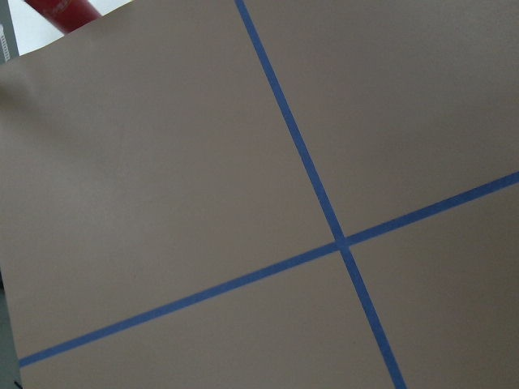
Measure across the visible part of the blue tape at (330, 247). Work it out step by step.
True span ≈ 37.7 cm
Edges: (19, 364), (336, 246)
Apparent span = √((336 - 19)² + (364 - 246)²) = 338 px
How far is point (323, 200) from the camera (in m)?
0.386
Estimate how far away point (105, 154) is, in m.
0.451
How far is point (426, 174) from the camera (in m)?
0.370
